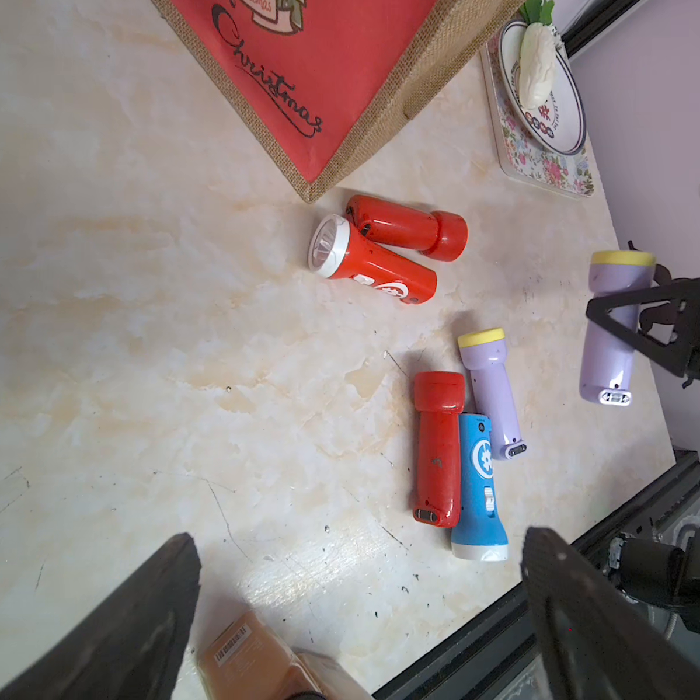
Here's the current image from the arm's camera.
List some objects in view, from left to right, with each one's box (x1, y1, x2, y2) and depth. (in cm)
red flashlight: [308, 215, 437, 304], 30.0 cm
red flashlight: [346, 195, 468, 262], 37.6 cm
red flashlight: [413, 372, 466, 528], 33.8 cm
blue flashlight: [451, 413, 509, 562], 33.0 cm
floral tray: [479, 34, 595, 198], 54.6 cm
white plate: [499, 20, 586, 155], 60.8 cm
white toy vegetable: [518, 23, 557, 110], 52.6 cm

